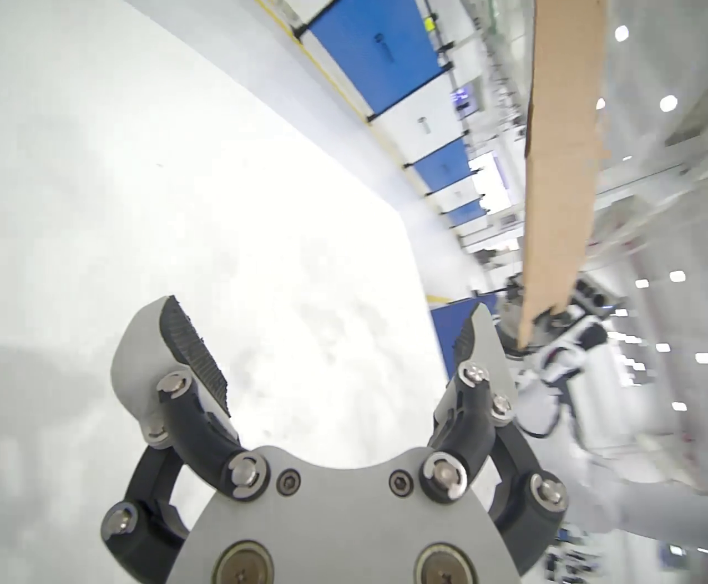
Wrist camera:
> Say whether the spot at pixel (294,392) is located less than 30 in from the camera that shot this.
Yep
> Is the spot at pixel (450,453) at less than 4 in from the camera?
Yep
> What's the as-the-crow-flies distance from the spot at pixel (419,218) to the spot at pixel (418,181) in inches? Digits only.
37
